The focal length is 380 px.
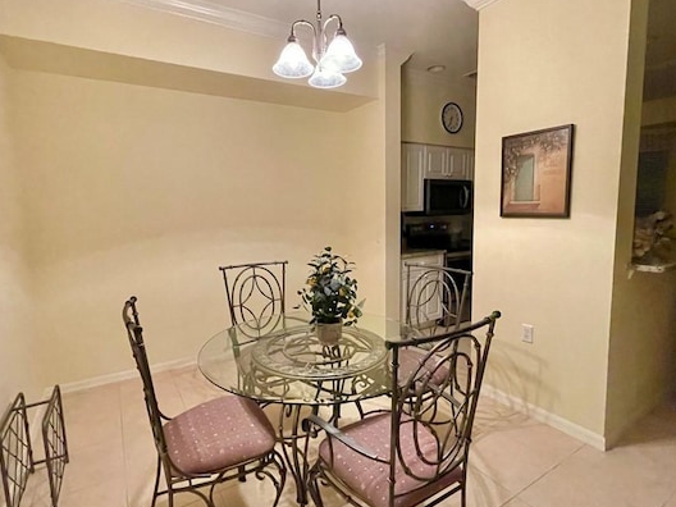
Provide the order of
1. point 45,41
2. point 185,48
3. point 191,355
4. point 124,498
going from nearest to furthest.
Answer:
point 124,498 < point 45,41 < point 185,48 < point 191,355

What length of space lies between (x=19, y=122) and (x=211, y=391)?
7.55 feet

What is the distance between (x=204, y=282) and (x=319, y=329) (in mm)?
1797

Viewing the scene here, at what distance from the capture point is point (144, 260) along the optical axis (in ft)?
9.85

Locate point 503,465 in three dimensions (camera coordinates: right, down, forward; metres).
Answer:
(0.86, 1.11, 2.01)

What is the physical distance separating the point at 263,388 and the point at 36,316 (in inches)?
83.6

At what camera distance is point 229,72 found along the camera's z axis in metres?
2.72

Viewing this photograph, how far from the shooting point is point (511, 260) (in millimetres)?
2521

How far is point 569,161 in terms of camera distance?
2.15 metres

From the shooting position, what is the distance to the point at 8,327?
6.56ft

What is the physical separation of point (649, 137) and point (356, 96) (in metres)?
2.14

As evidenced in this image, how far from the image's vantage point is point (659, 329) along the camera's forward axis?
8.26ft

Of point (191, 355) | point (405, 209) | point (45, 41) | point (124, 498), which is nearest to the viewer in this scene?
point (124, 498)

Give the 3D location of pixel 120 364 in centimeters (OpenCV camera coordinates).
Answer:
(-174, 89, 295)

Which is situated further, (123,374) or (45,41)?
(123,374)

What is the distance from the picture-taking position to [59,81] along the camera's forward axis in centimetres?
258

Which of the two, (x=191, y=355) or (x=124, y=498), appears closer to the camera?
(x=124, y=498)

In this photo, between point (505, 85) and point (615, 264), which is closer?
point (615, 264)

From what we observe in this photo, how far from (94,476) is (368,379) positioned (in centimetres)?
154

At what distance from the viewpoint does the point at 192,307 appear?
10.6ft

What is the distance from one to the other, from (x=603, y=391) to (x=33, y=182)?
3.83 m

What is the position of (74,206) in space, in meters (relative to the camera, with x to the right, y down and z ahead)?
(-1.95, -0.34, 2.71)

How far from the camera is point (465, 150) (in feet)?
14.4
